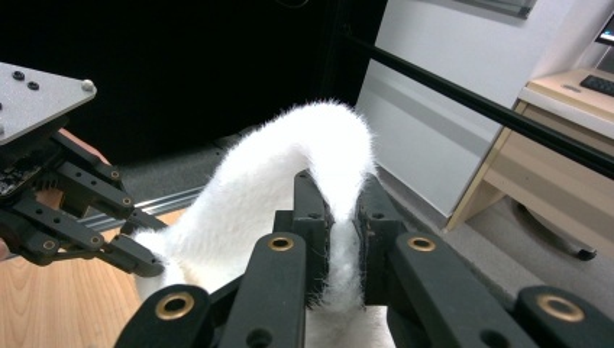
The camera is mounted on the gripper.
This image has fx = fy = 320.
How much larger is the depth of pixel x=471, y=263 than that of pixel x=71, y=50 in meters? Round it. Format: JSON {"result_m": 0.2}
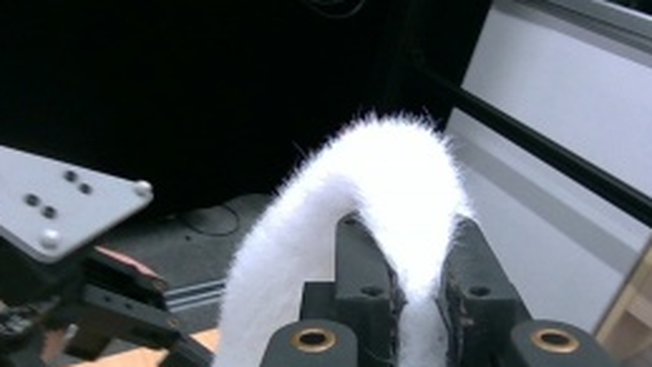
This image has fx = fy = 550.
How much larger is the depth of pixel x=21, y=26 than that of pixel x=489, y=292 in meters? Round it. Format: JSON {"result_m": 1.2}
